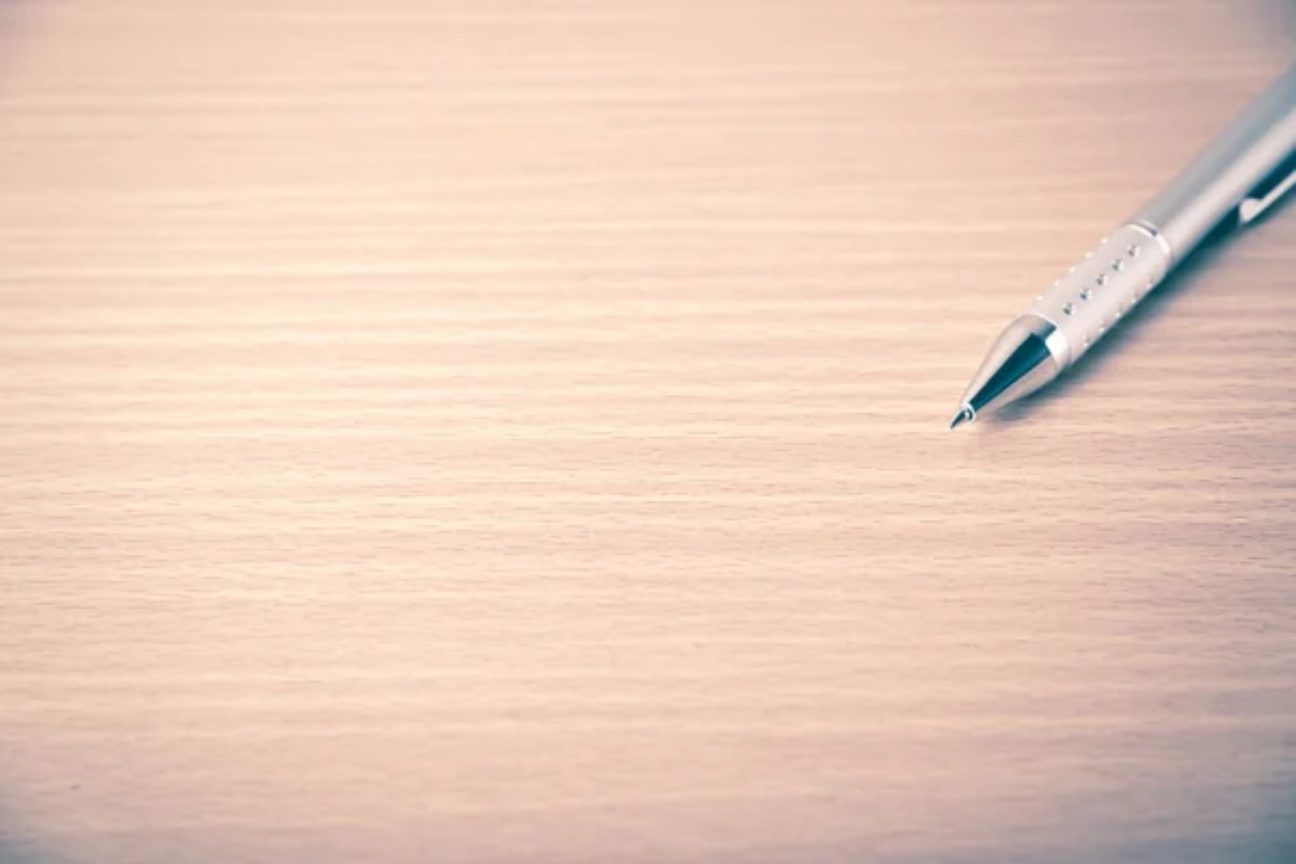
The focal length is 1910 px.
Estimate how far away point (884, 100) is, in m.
0.43
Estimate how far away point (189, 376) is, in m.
0.38
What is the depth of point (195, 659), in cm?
34.4
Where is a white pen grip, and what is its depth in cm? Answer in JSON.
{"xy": [1104, 286], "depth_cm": 37.8}
